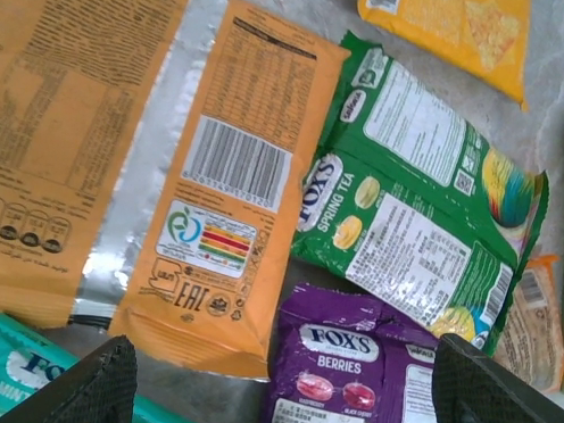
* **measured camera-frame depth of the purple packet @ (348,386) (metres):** 0.22
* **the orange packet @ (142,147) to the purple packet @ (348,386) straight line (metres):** 0.15
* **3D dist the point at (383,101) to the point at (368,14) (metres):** 0.05
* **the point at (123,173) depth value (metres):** 0.17
